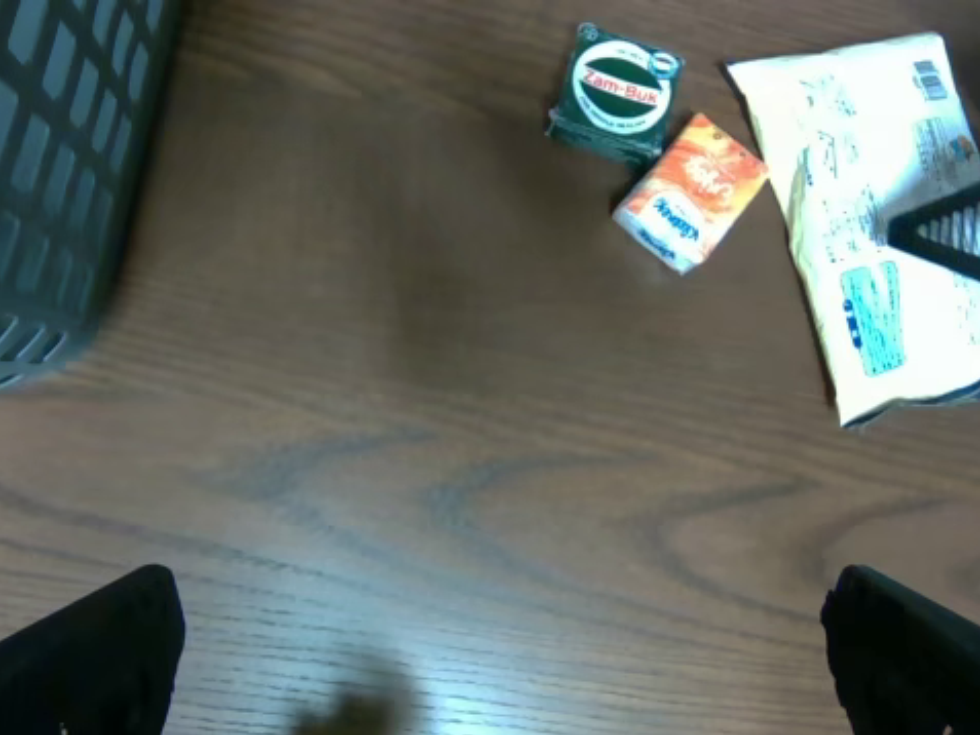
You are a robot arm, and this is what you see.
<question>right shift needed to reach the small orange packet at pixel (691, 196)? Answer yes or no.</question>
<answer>yes</answer>
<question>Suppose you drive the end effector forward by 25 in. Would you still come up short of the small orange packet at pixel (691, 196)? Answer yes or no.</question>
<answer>no</answer>
